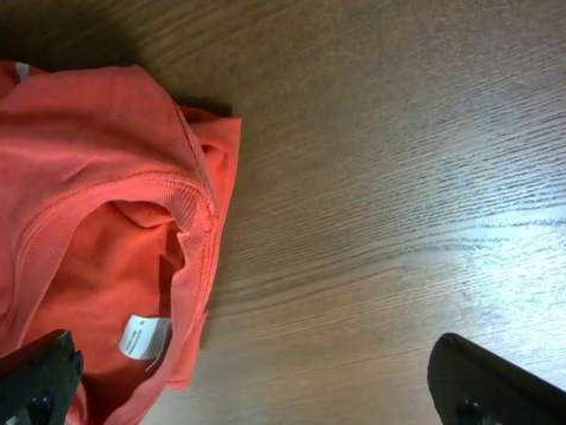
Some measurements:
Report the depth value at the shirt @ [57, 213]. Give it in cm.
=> 16.6
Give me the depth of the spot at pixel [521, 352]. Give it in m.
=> 0.286
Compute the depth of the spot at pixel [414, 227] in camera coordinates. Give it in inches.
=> 9.5
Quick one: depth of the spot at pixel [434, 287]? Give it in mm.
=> 262
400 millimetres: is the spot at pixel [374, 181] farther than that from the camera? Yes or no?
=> No
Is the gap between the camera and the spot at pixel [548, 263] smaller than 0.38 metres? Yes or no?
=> Yes
